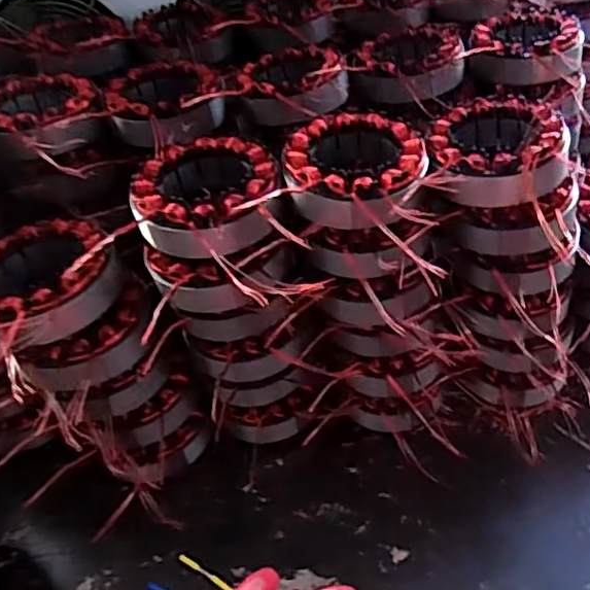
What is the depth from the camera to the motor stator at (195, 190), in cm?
37.3
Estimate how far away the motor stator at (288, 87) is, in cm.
48.0
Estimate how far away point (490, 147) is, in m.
0.378
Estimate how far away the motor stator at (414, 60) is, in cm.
49.6
